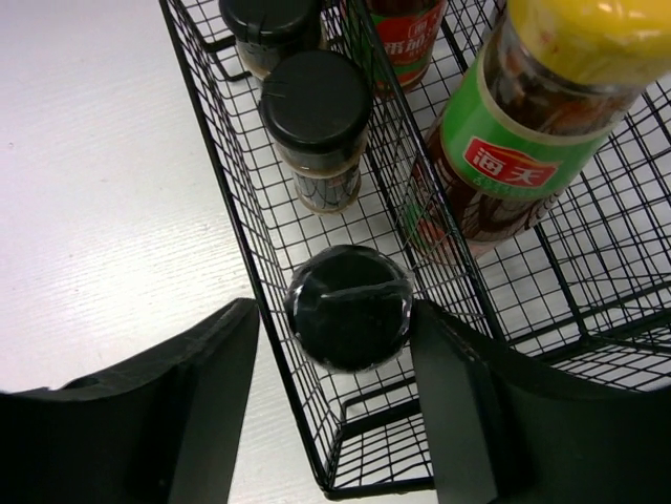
[request] How far are the fingers' ends from the reddish-brown sauce bottle? (in cm)
[reply] Roughly 9 cm
